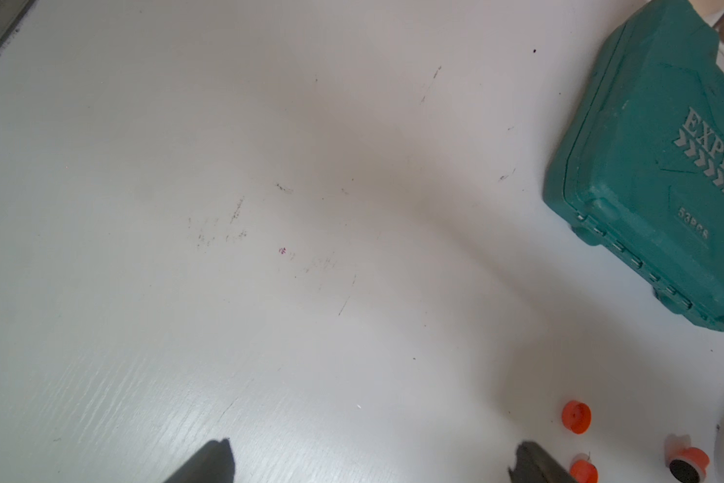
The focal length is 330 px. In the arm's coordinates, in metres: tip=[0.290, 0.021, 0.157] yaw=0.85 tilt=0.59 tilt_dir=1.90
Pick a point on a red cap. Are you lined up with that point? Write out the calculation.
Red cap: at (576, 413)
Spot straight below the gripper: (307, 355)
Error right in the image ≈ 0.245 m
Error up in the image ≈ -0.063 m
Image right, in the arm's axes = (cos(yaw), sin(yaw)) = (cos(0.85), sin(0.85)) = (0.660, 0.751)
Image up, in the arm's axes = (-sin(yaw), cos(yaw)) = (-0.751, 0.660)
Move = error right × image right + error up × image up = 0.245 × (0.660, 0.751) + (-0.063) × (-0.751, 0.660) = (0.209, 0.142) m
Target = tip + move = (0.290, 0.021) + (0.209, 0.142) = (0.499, 0.163) m
Distance to move = √(0.209² + 0.142²) = 0.253 m
Lined up (within 0.02 m)? 0.253 ≥ 0.02, so no
